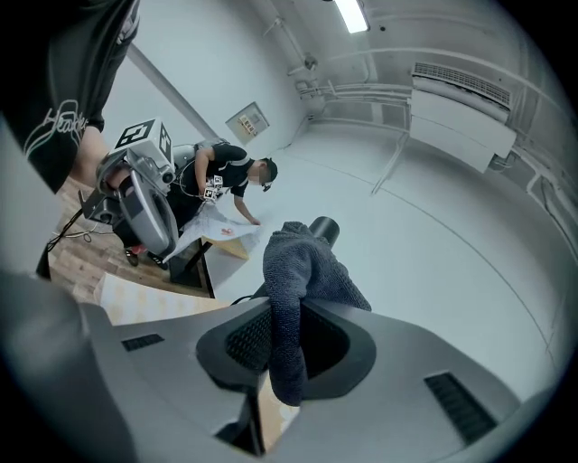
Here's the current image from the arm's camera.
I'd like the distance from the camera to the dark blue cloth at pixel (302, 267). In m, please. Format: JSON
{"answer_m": 0.097}
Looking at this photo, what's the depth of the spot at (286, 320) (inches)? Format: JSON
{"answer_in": 3.3}
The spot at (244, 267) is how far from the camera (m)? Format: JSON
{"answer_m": 1.415}
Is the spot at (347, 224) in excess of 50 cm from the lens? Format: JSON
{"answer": true}
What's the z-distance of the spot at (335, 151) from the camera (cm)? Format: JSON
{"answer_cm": 162.8}
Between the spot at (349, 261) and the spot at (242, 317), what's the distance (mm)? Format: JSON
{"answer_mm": 1059}
